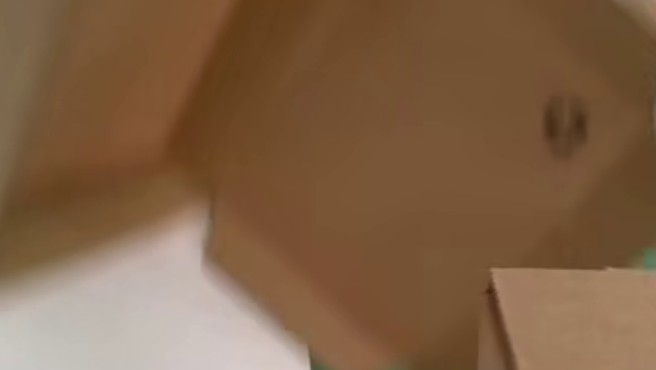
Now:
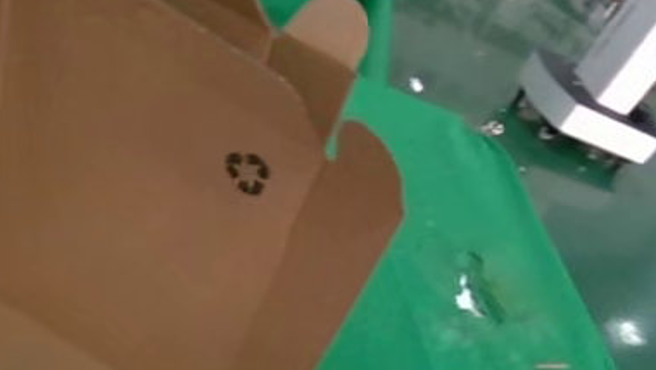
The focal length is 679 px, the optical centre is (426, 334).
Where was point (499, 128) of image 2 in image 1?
hidden
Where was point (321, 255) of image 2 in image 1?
[614, 221]
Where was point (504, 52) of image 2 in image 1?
hidden
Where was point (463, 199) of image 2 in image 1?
hidden
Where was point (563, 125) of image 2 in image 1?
hidden
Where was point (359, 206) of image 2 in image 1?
out of view
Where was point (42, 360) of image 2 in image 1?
[270, 288]
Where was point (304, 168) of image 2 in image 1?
[625, 136]
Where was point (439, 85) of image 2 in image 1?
hidden
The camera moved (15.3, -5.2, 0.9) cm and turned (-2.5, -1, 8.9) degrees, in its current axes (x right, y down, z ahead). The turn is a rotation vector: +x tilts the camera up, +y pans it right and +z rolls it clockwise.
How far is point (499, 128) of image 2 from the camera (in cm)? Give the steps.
Same point in image 1: hidden, so can't triangulate
Estimated depth ≈ 292.3 cm
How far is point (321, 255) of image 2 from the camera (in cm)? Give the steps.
Same point in image 1: (614, 221)
Lens distortion: small
With the camera's turn undone = (614, 221) rotated by (2.5, 1, -8.9) degrees = (606, 161)
Parallax in x = 606 - 321 = 285 px
Pixels from centre = 606 - 426 = 180 px
Depth = (focal length · move right - pixels from centre · move ahead) / parallax = (679 · 15.3 - 180 · 0.9) / 285 = (10388.7 - 162) / 285 = 10226.7 / 285 = 35.9 cm
